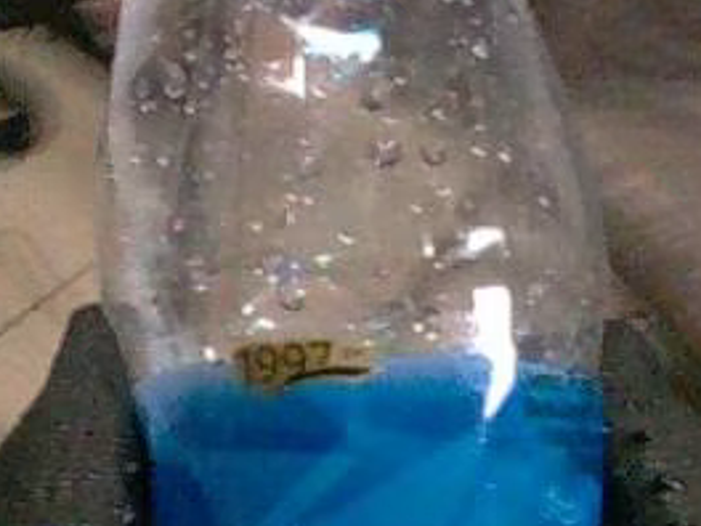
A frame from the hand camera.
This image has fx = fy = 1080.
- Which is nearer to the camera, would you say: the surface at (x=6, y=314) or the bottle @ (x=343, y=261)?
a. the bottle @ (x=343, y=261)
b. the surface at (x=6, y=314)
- a.
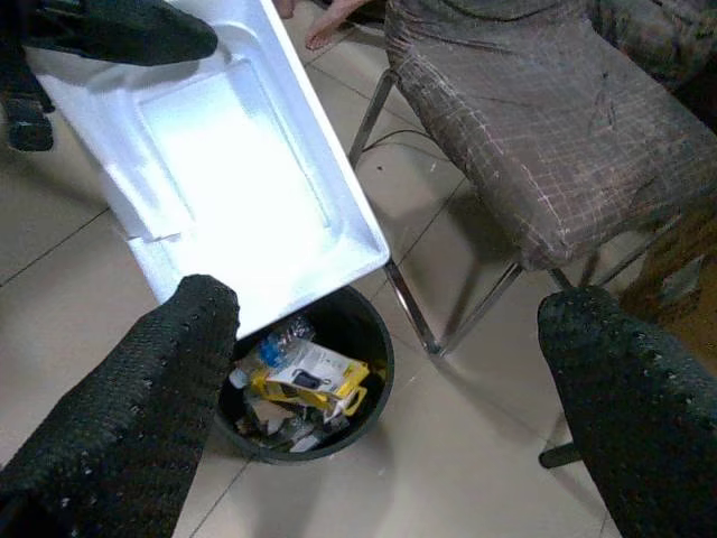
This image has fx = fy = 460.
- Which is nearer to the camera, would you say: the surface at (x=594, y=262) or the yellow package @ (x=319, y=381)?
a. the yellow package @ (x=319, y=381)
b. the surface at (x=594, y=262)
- a.
